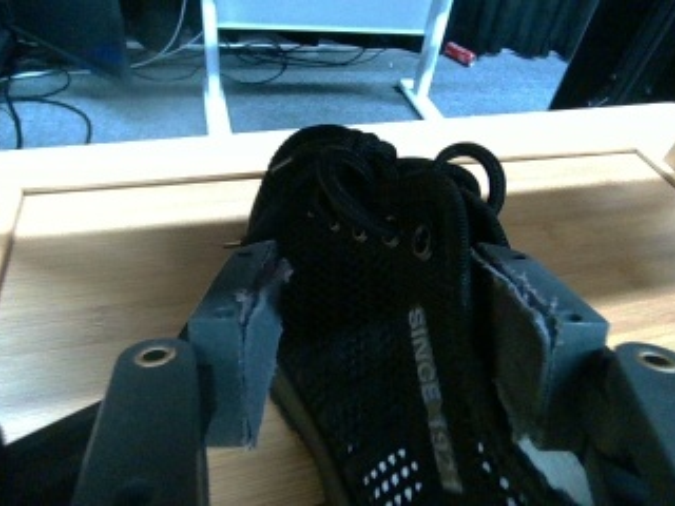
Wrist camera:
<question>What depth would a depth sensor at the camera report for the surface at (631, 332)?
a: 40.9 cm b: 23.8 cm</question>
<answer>b: 23.8 cm</answer>
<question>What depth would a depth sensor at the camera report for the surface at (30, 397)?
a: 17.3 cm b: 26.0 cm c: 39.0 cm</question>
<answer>a: 17.3 cm</answer>
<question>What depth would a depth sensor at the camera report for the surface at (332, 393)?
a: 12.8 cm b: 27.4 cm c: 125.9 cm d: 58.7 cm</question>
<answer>a: 12.8 cm</answer>
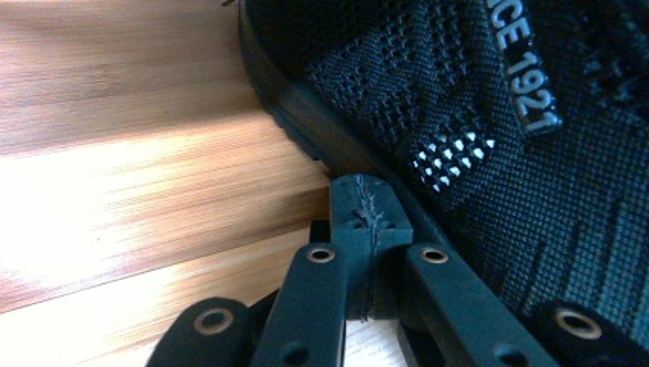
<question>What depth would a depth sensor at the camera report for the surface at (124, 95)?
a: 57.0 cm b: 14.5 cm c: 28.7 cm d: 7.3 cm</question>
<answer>b: 14.5 cm</answer>
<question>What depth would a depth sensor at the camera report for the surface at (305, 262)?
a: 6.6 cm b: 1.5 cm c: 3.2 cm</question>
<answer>a: 6.6 cm</answer>
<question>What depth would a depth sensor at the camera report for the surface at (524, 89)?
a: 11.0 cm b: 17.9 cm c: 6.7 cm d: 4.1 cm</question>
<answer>c: 6.7 cm</answer>
